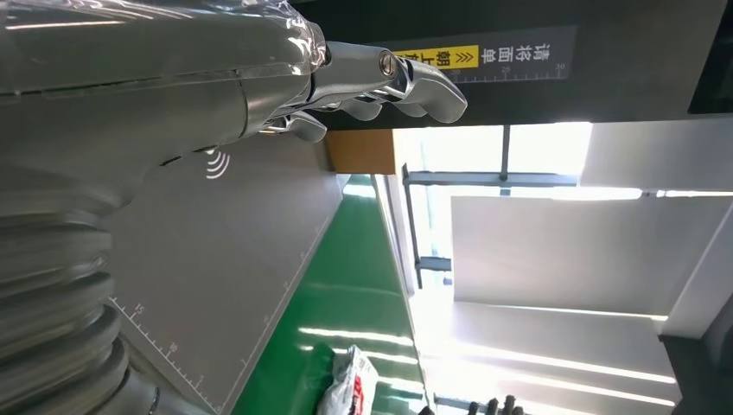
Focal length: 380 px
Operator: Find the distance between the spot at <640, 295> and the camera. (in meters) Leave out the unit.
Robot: 2.94
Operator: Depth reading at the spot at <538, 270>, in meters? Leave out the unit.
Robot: 3.05
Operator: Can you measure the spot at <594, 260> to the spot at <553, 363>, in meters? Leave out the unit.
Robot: 0.92
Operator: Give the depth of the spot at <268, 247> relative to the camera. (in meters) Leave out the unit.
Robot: 0.40
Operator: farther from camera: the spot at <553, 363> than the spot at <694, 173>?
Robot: Yep.
